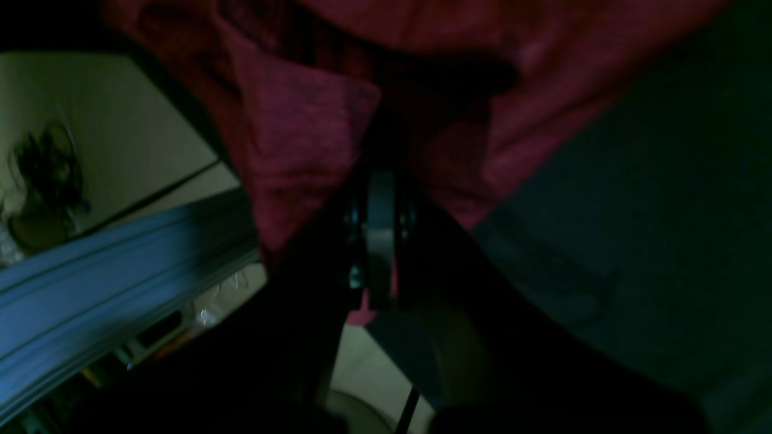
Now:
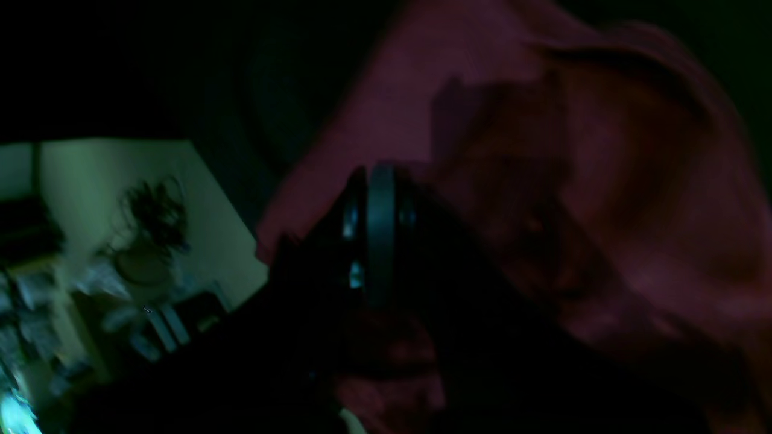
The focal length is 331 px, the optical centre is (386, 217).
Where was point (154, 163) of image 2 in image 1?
[32, 106]
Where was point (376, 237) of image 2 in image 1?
moved
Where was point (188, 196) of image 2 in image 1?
[81, 143]
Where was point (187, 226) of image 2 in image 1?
[85, 180]
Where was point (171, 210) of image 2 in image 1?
[63, 163]
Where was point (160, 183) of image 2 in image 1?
[46, 132]
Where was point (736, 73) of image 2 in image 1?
out of view
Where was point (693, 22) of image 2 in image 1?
out of view
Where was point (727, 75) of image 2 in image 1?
out of view
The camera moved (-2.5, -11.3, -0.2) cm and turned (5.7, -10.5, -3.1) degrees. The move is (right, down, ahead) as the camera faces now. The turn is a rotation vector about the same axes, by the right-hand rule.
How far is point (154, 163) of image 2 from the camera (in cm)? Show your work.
Match in image 1: (32, 106)
Lens distortion: too large to triangulate
Depth ≈ 161.6 cm
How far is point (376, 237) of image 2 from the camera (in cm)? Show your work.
Match in image 1: it moved, so can't triangulate
Depth ≈ 9.1 cm
